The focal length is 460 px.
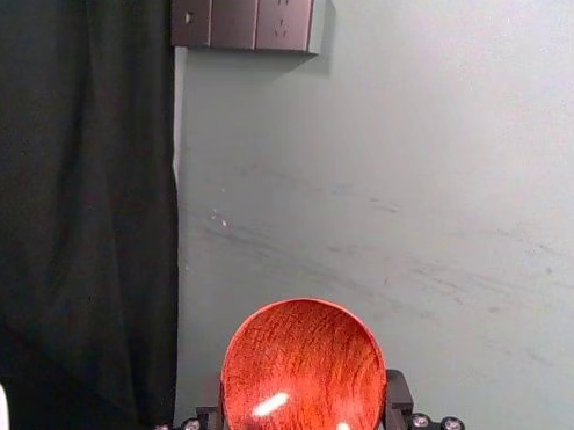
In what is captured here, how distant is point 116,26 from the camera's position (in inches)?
27.98

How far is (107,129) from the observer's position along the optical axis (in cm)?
75.2

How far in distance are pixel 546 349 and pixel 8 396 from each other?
695 mm

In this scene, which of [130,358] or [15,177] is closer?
[15,177]

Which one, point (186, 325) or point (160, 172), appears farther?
point (186, 325)

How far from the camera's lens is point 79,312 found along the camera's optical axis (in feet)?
2.730

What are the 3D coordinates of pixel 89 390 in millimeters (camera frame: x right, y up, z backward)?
(-272, -242, -613)

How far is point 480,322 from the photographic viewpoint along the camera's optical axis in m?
0.605

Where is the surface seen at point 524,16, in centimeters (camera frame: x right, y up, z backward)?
(26.4, 22.1, -51.6)

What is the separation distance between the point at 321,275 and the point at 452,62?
35.5cm

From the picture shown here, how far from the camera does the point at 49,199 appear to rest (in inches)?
28.92

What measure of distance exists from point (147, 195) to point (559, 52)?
0.642 meters

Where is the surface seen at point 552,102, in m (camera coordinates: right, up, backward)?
(0.296, 0.125, -0.518)

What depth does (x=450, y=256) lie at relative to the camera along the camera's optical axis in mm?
610

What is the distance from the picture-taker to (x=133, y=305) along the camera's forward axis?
87.4 cm

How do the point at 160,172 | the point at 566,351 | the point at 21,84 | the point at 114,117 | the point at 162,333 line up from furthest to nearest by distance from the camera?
1. the point at 162,333
2. the point at 160,172
3. the point at 114,117
4. the point at 21,84
5. the point at 566,351

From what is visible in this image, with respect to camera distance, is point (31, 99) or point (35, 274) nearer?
point (31, 99)

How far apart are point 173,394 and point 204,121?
1.929ft

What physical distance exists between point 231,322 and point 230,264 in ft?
0.376

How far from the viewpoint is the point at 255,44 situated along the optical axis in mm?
664

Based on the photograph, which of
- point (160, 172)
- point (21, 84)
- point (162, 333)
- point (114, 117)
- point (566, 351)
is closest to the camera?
point (566, 351)

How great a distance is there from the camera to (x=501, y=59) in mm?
536

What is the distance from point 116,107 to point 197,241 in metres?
0.278
